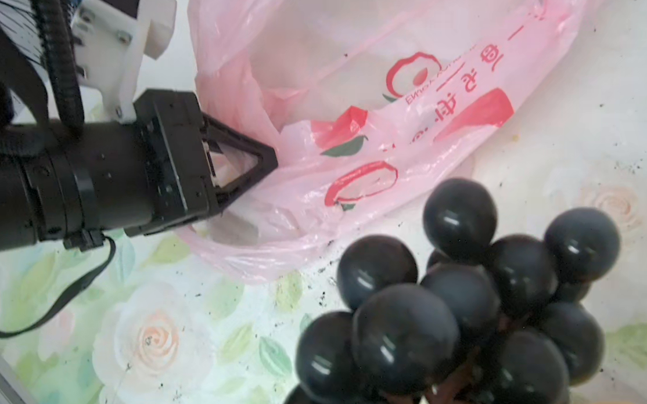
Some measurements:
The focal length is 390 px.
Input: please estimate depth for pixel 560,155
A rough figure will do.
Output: Around 11 inches
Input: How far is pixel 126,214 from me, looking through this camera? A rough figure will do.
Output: Around 10 inches
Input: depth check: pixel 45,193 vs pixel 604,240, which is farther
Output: Pixel 45,193
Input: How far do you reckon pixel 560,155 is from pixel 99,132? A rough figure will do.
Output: Around 12 inches
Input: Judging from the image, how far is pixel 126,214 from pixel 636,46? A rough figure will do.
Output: Around 15 inches
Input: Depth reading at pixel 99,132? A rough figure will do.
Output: Around 9 inches
